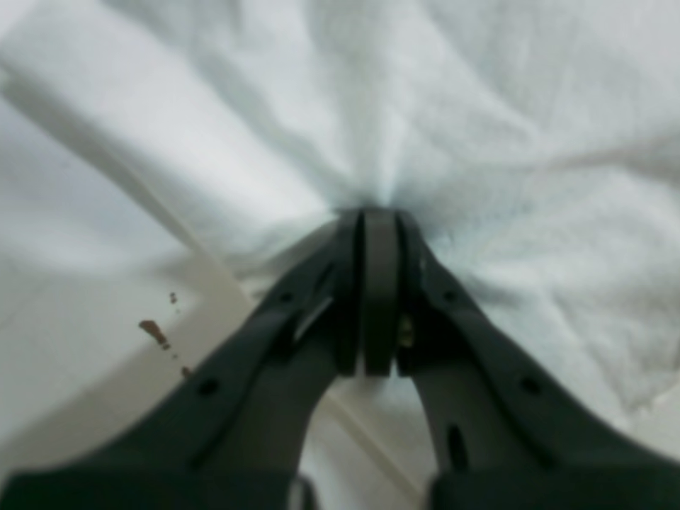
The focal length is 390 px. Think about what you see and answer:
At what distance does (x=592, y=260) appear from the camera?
12.7 centimetres

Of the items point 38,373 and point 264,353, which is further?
point 38,373

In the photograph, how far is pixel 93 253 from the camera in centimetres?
11.4

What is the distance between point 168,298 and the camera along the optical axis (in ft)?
0.387

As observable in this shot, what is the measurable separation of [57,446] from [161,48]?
116 mm

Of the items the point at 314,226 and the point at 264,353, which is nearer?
the point at 264,353

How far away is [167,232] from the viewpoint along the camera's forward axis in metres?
0.117

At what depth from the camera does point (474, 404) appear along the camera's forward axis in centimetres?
6.7

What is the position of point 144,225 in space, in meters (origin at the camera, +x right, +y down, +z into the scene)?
(-0.056, -0.008, 0.116)

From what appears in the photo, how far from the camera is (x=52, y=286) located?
0.367ft

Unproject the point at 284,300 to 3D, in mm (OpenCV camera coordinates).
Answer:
(-12, 10, 84)

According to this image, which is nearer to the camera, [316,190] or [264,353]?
[264,353]

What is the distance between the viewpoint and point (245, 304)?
0.119 meters

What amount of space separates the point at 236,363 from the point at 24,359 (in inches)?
3.19

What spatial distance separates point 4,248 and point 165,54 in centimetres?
6.7

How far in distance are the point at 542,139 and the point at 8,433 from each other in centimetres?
18.0

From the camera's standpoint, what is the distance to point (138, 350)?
117 mm

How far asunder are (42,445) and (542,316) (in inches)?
6.07

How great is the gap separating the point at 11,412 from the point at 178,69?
10.5 cm

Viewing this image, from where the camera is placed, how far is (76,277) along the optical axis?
0.371ft

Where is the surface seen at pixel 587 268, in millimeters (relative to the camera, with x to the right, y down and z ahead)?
(86, 5, 126)
